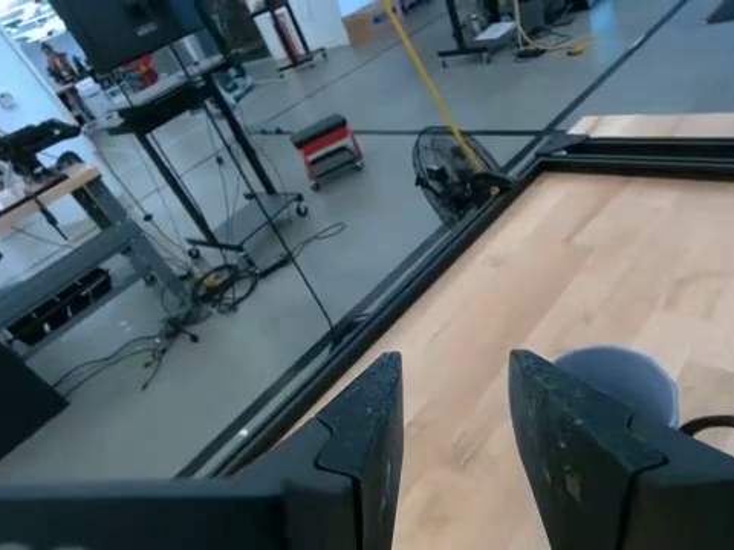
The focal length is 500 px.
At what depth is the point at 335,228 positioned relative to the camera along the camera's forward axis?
296.9 centimetres

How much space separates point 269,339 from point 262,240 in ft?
3.472

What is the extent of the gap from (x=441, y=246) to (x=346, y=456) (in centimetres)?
61.2

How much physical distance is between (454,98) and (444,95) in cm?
20.1

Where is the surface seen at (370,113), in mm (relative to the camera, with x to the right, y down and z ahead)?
(44, -1452, 4487)

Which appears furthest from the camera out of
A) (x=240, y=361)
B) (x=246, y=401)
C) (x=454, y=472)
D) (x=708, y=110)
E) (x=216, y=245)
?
(x=216, y=245)

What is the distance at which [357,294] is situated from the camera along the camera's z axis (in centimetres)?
233.6

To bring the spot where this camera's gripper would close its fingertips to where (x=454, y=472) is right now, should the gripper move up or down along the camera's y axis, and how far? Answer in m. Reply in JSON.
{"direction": "down", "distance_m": 0.146}

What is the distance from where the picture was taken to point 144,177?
4.074 m

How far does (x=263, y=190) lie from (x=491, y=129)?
5.319 feet

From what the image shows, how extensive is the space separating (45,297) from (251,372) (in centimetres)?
115.9

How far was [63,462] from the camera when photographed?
2.173m

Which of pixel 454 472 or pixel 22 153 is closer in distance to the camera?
pixel 454 472

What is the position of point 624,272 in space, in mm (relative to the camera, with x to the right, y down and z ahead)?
(278, -2, 512)

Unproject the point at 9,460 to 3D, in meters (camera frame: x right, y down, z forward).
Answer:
(-1.598, 0.837, 2.330)

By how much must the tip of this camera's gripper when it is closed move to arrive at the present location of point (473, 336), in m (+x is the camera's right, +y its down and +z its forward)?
(0.097, 0.047, 0.419)

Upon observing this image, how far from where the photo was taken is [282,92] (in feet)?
18.329

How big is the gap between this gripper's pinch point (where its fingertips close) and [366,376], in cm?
2.5

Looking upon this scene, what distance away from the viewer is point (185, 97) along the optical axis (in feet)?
8.663

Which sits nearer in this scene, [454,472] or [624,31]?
[454,472]

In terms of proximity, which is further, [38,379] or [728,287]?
[38,379]

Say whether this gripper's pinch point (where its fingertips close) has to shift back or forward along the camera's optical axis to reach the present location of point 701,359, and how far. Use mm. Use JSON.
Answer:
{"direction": "forward", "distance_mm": 287}

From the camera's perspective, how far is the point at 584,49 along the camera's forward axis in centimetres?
382.4

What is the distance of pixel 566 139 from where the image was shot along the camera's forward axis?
76.5 cm

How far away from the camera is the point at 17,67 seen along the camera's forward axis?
3.676 metres

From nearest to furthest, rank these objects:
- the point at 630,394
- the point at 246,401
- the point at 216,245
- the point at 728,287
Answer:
the point at 630,394 → the point at 728,287 → the point at 246,401 → the point at 216,245

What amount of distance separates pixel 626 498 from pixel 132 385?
106.32 inches
